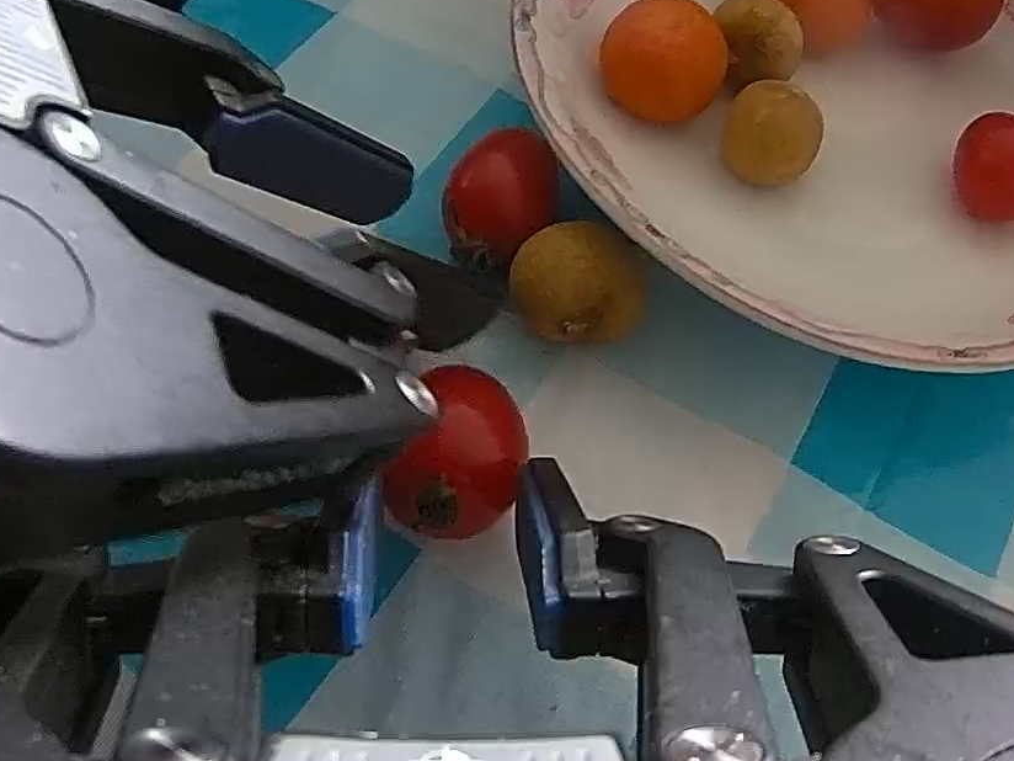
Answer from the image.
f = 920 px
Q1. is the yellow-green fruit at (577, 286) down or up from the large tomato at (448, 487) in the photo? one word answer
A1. up

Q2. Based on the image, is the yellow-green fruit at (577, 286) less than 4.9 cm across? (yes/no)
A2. Yes.

